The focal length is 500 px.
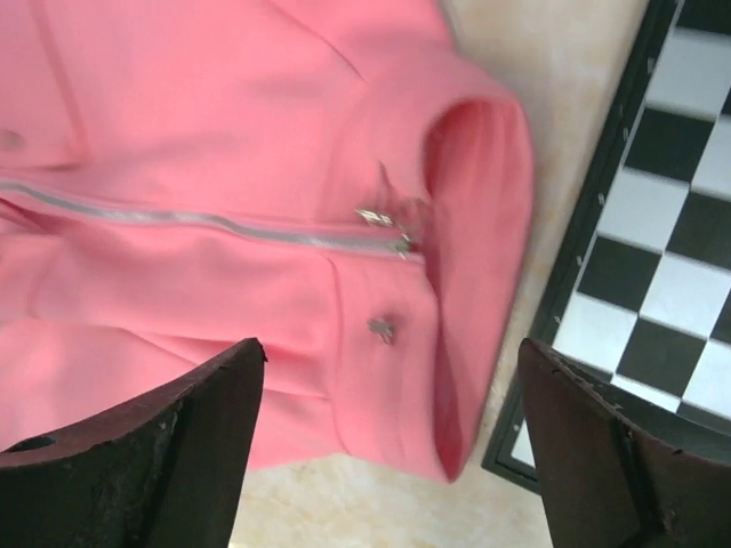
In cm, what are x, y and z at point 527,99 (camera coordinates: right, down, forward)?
(9.6, -10.3, 28.5)

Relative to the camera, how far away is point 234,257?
36.6 cm

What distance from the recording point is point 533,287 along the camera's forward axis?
11.52 inches

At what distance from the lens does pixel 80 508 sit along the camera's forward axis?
0.218ft

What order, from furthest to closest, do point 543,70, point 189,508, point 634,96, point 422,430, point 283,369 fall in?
1. point 283,369
2. point 422,430
3. point 543,70
4. point 634,96
5. point 189,508

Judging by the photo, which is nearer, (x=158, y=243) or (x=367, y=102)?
(x=367, y=102)

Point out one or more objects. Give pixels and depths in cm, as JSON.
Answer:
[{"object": "collar", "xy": [478, 240], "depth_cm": 29.7}, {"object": "metal snap", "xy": [382, 329], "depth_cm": 32.3}, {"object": "slider", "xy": [400, 242], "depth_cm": 31.2}]

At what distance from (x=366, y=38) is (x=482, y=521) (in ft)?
1.063

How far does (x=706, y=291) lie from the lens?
0.241 metres

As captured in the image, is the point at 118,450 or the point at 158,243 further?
the point at 158,243

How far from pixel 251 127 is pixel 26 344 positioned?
0.308 meters

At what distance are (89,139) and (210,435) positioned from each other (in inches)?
15.15

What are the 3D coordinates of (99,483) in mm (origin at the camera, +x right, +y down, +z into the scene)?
(-36, 29, 70)

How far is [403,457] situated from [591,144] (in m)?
0.227

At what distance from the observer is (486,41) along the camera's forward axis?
0.958 ft

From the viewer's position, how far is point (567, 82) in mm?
275

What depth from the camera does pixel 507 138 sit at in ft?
0.857

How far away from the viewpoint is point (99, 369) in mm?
435
